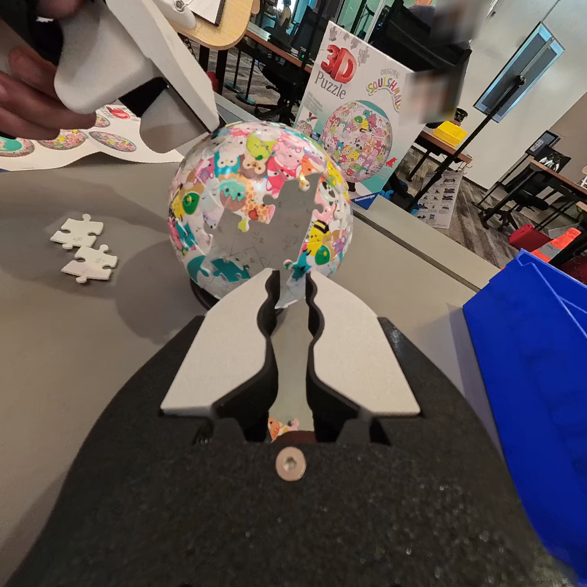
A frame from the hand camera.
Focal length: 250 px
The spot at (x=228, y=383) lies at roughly 6.8cm from the camera.
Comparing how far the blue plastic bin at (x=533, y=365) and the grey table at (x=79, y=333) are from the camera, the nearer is the grey table.
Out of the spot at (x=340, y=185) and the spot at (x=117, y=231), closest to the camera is the spot at (x=340, y=185).
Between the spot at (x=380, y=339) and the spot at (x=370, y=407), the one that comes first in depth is the spot at (x=370, y=407).
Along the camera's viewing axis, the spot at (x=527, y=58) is 110.8cm out.
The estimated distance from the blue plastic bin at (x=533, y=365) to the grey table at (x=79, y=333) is 36.7cm.
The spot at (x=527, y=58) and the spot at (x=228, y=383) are 184.4cm apart.
